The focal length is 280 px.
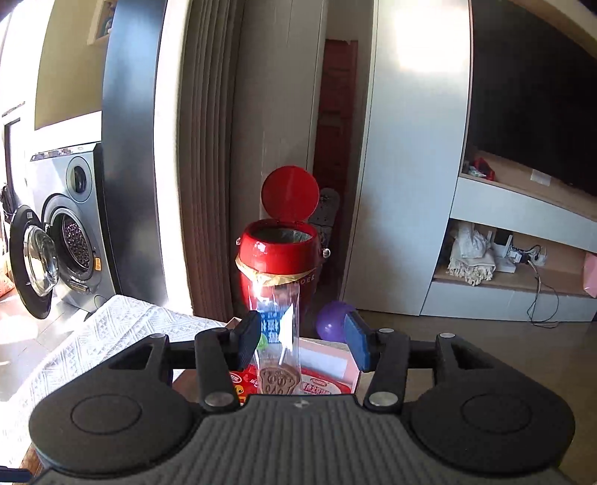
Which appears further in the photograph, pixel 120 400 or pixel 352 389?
pixel 352 389

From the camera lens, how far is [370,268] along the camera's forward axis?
1.30m

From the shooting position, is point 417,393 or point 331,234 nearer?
point 417,393

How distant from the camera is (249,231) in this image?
0.83 m

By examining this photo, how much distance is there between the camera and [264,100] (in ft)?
3.02

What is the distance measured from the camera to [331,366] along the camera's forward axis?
1.191 ft

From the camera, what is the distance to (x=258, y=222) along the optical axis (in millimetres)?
893

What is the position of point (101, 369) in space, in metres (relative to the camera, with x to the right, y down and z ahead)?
(-0.054, 0.032, 0.056)

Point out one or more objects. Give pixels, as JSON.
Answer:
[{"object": "clear lollipop packet", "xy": [278, 354]}]

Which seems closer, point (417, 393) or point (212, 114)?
point (212, 114)

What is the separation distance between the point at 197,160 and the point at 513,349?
5.590ft

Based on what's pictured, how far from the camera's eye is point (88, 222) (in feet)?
2.88

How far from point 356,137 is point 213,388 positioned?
1.32m

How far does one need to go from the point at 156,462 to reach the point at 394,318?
1.46 meters

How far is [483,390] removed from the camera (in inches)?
1.99

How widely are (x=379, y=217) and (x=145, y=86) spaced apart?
1.06 m

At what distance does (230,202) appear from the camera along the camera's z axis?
1054 mm

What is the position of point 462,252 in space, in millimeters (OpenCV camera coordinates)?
(833, 5, 1273)
